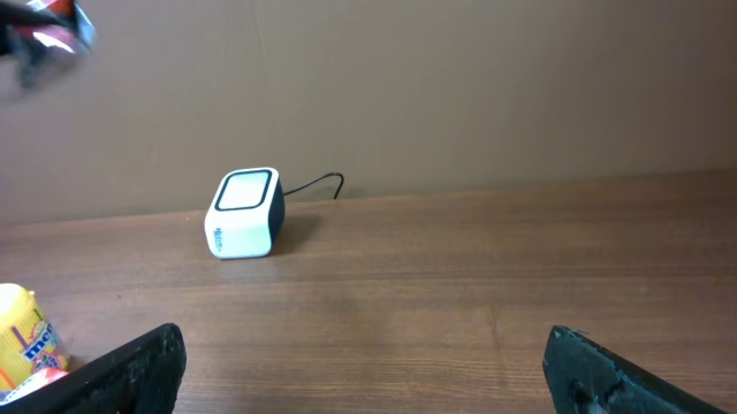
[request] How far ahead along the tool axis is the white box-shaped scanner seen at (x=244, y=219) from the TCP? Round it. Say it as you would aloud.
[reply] thirty-six centimetres
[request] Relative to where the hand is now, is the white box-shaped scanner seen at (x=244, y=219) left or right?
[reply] left
